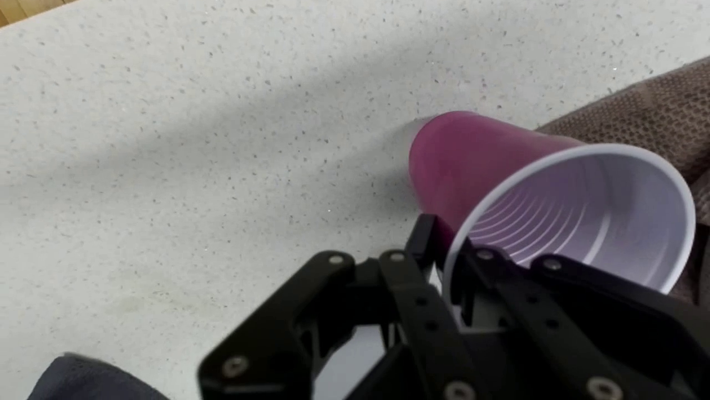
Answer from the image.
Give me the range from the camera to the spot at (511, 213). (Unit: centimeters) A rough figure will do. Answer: 22 centimeters
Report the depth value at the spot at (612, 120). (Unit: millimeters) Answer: 247 millimeters
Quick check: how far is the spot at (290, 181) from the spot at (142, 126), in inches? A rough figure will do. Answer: 4 inches
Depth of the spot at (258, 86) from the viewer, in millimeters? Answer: 253 millimeters
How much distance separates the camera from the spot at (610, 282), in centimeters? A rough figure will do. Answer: 11 centimeters
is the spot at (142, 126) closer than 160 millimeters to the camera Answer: no
